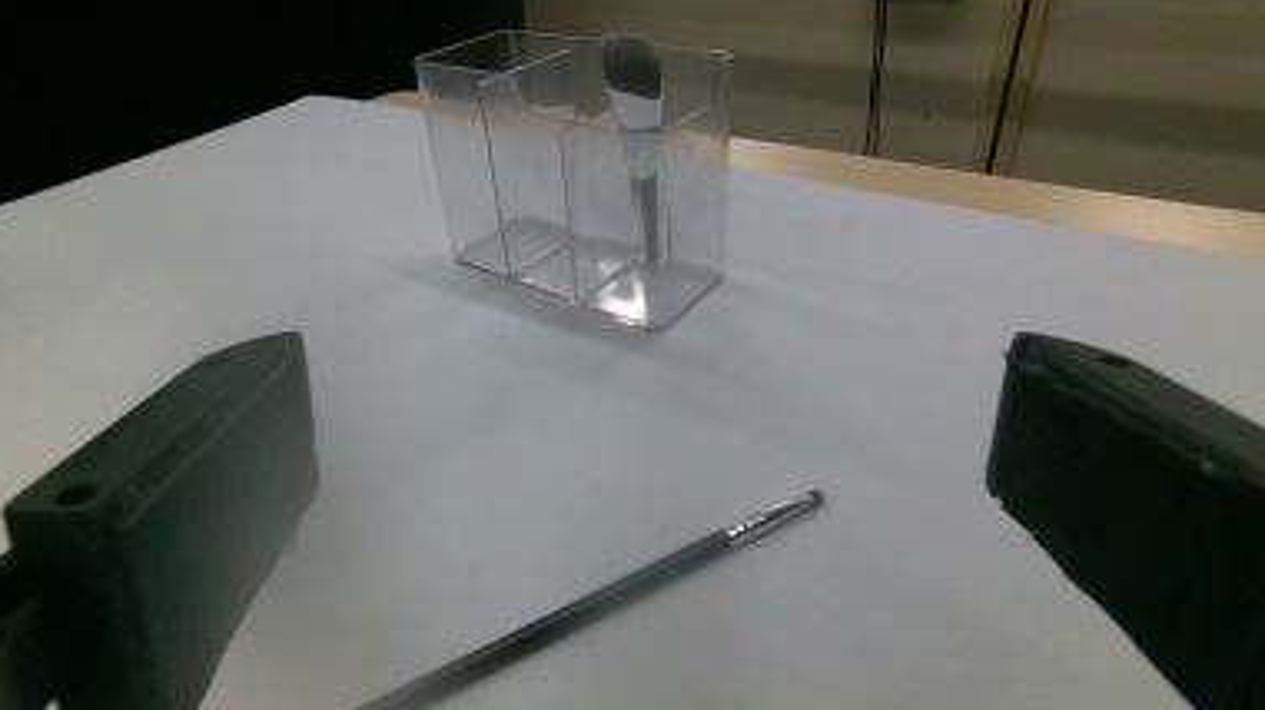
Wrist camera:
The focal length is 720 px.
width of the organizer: 13.2 cm
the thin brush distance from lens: 19.5 cm
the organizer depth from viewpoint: 28.0 cm
